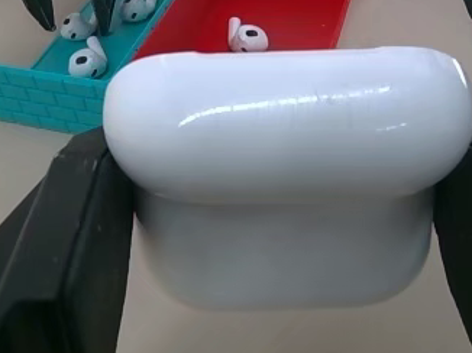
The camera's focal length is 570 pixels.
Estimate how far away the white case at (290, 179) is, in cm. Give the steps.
Actual span ≈ 4.3 cm
Edges: (137, 184), (448, 174)
Apparent span = √((448 − 137)² + (184 − 174)²) = 311 px
Distance = focal length × actual span ÷ apparent span = 570 × 4.3 ÷ 311 = 7.9 cm
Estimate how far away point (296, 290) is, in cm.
9.3
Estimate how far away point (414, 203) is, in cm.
8.7
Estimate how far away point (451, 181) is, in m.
0.086
